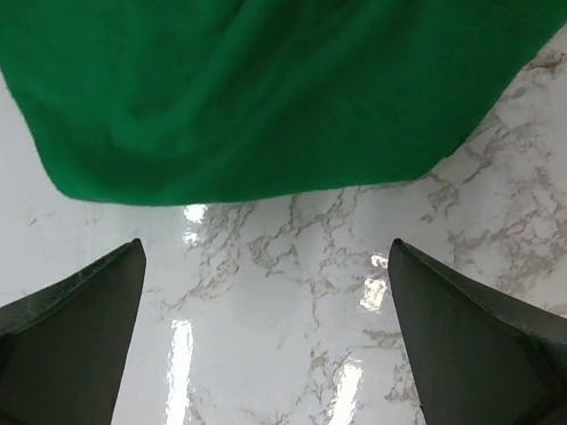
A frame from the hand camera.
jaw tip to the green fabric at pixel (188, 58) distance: 0.074 metres
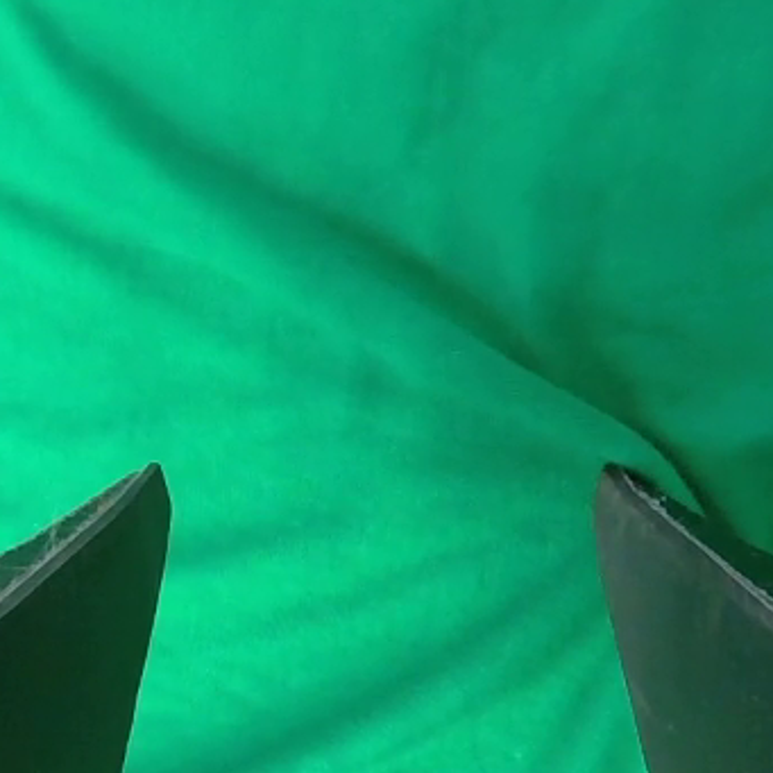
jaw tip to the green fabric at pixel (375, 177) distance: 0.059 metres
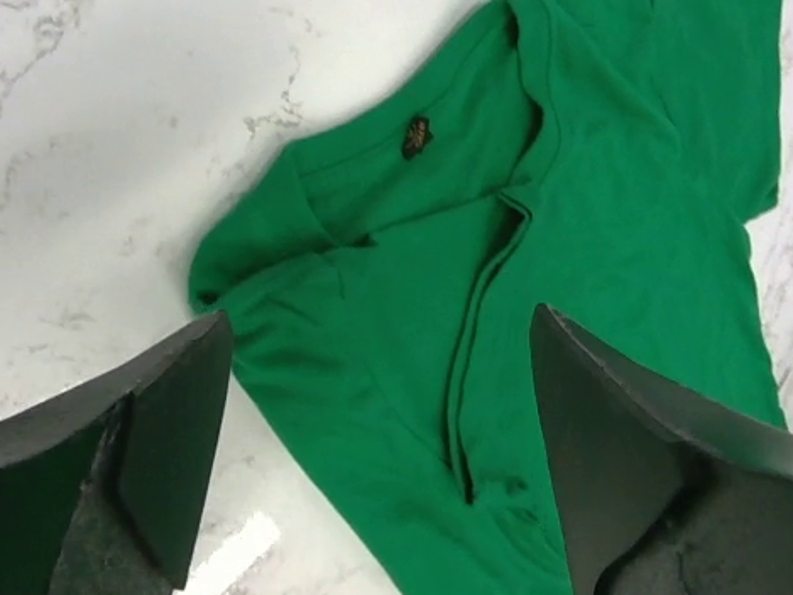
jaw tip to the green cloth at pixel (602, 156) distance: 0.263 metres
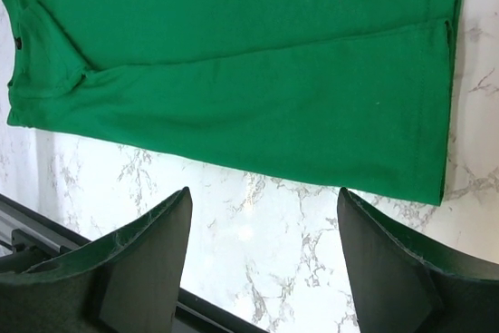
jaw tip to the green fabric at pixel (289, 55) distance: 0.147 metres
